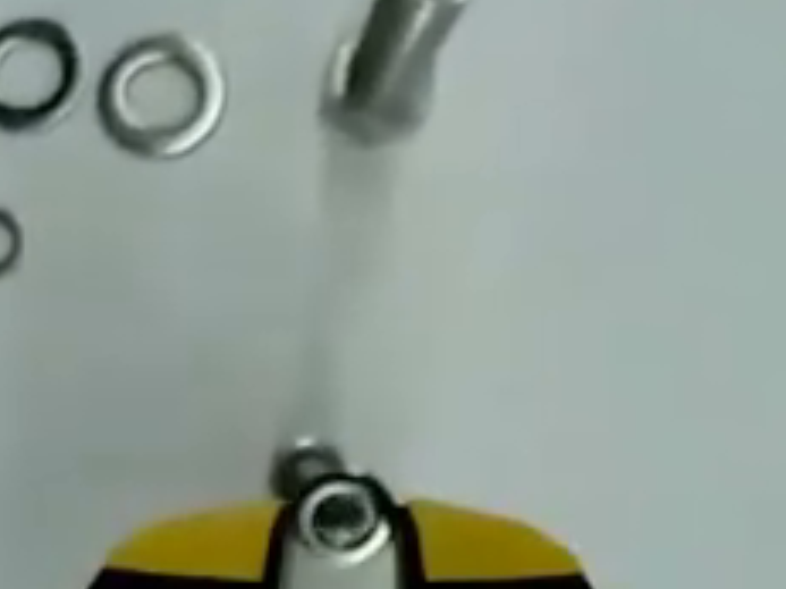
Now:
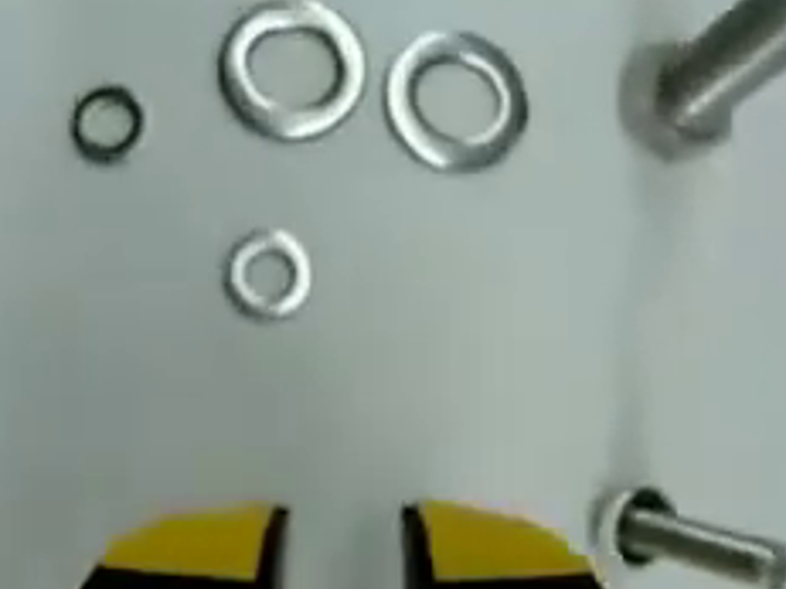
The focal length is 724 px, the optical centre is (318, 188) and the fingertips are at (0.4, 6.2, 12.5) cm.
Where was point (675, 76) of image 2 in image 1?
[358, 63]
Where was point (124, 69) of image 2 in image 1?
out of view
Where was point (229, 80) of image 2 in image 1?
out of view
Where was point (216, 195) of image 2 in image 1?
out of view
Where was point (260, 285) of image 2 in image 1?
out of view
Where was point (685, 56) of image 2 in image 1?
[359, 43]
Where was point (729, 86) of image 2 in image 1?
[402, 70]
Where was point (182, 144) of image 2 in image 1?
out of view
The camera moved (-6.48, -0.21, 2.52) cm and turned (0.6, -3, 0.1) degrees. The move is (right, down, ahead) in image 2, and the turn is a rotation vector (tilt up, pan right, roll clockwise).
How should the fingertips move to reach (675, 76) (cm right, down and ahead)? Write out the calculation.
In image 1: (358, 63)
Lens distortion: too large to triangulate
Estimated depth ~ 15.8 cm
Right of the camera ~ 8.6 cm
Down from the camera ~ -2.7 cm
From the fingertips = (right, down, depth) - fingertips = (8.6, -2.7, 15.8) - (0.4, 6.2, 12.5) = (8.2, -8.9, 3.3) cm
Would the fingertips close on that exact spot? no
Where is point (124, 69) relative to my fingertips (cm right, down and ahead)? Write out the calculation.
In image 1: out of view, so can't triangulate
Estimated depth ~ 16.8 cm
Right of the camera ~ -4.7 cm
Down from the camera ~ -2.9 cm
From the fingertips = (right, down, depth) - fingertips = (-4.7, -2.9, 16.8) - (0.4, 6.2, 12.5) = (-5.1, -9.1, 4.3) cm
Would the fingertips close on that exact spot? no
